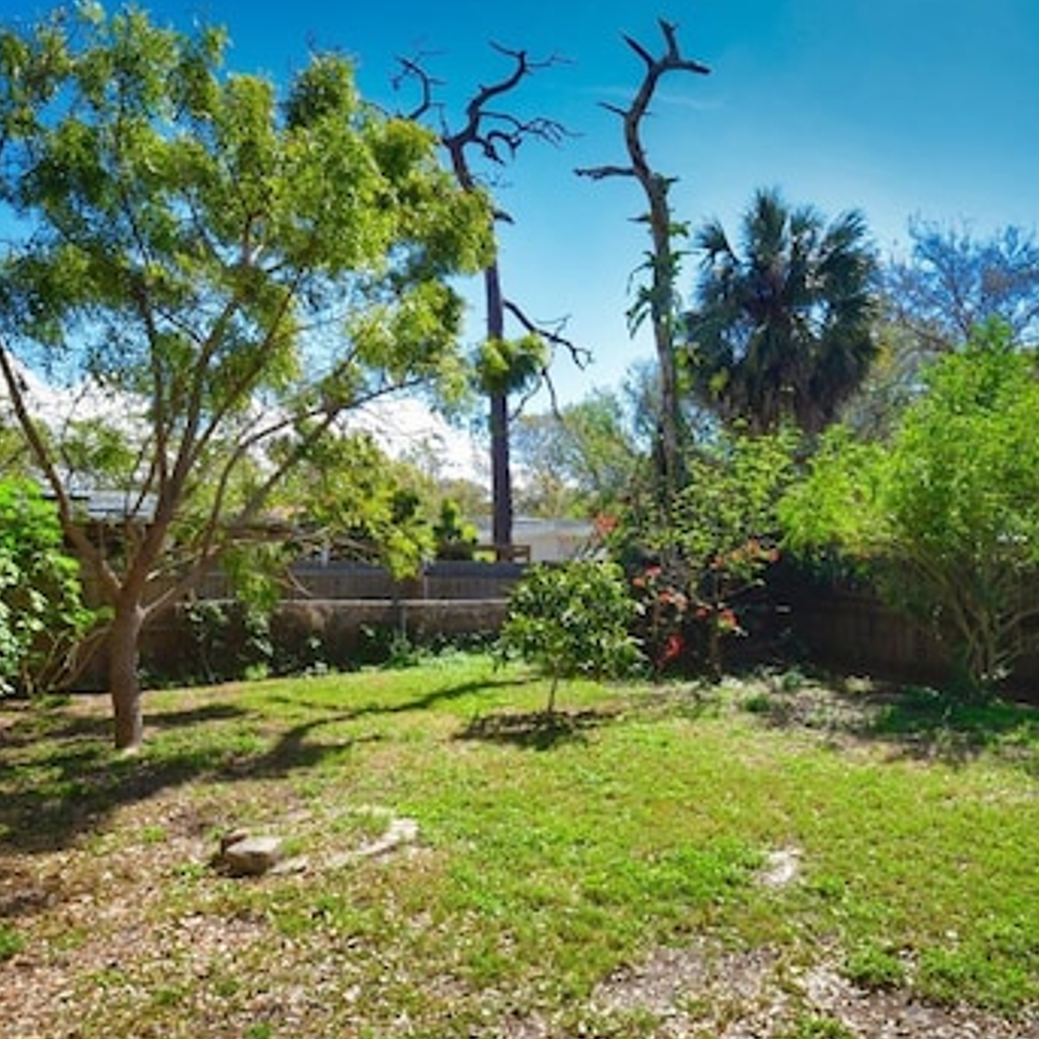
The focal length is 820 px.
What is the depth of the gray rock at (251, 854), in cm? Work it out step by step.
Edge pixels: (214, 854), (283, 854)
True span ≈ 35.7 cm
Apparent span = 283 - 214 = 69 px
Distance from the camera = focal length * true span / apparent span = 820 * 35.7 / 69 = 424.3 cm
